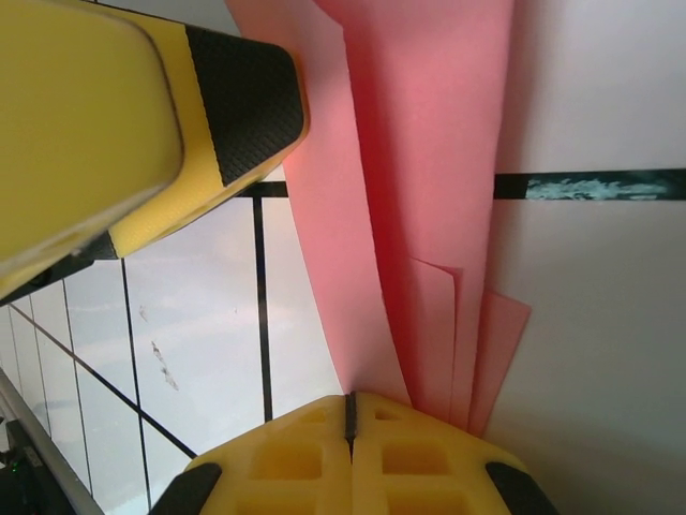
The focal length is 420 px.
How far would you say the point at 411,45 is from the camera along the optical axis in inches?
2.60

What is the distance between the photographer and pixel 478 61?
0.061m

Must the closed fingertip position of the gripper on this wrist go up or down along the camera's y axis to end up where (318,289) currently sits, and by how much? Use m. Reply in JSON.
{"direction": "up", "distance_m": 0.028}

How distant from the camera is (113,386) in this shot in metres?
0.217

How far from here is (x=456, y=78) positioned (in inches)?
2.49

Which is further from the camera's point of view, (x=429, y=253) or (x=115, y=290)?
(x=115, y=290)

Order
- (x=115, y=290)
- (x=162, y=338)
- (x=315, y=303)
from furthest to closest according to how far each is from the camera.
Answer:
(x=115, y=290)
(x=162, y=338)
(x=315, y=303)

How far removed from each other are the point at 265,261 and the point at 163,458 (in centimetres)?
12.5

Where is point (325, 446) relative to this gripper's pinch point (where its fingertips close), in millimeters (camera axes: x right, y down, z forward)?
(-5, -4, -24)

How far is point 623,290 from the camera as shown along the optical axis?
0.058 m

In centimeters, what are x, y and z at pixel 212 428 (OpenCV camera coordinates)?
(-4.5, 5.8, 14.7)

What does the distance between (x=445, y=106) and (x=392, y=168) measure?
0.014 m

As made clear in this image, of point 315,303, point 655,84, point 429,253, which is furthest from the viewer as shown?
point 315,303

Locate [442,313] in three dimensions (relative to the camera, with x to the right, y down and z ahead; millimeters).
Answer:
(17, 9, 74)

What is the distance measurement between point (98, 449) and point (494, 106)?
289mm

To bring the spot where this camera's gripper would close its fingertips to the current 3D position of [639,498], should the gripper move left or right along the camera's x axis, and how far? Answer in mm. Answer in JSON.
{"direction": "right", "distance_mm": 41}

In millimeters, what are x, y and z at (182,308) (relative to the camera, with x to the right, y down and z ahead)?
(-57, 16, 150)

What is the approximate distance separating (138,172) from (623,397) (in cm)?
6.9

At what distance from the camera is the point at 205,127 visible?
5.8 cm

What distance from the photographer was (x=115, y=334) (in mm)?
203

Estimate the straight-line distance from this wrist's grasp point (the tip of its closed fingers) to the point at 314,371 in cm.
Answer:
1.7

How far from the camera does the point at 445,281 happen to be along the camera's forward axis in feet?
0.237

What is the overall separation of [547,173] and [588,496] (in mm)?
50

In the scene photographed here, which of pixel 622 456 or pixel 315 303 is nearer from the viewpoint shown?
pixel 622 456

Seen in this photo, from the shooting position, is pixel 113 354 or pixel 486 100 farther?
pixel 113 354

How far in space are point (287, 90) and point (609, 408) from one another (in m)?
0.070

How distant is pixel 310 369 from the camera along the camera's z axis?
0.350ft
